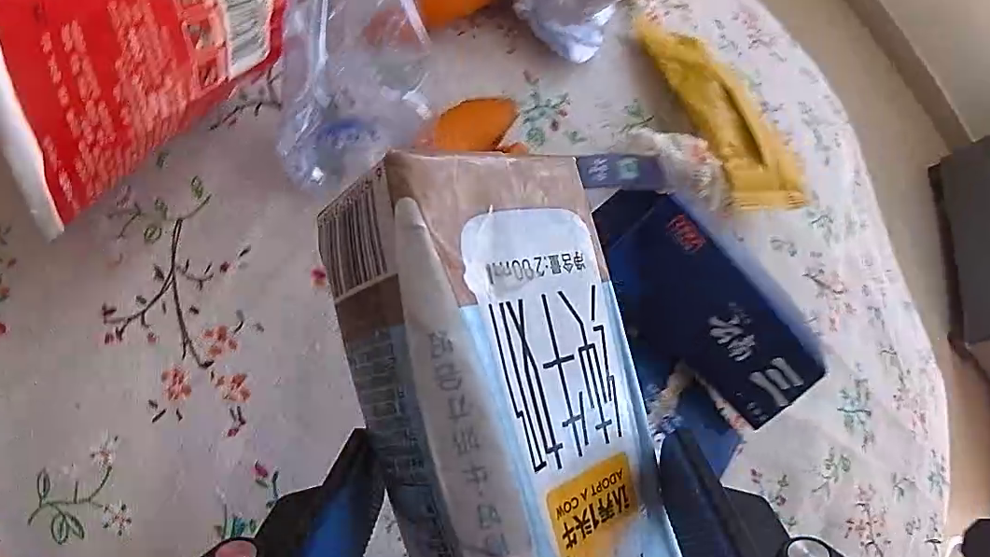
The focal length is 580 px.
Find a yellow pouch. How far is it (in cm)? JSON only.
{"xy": [765, 177], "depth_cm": 26.3}
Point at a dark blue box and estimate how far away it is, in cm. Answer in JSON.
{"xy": [698, 299], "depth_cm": 20.2}
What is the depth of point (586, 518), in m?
0.095
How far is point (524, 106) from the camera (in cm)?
24.7
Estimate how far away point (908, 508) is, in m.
0.304
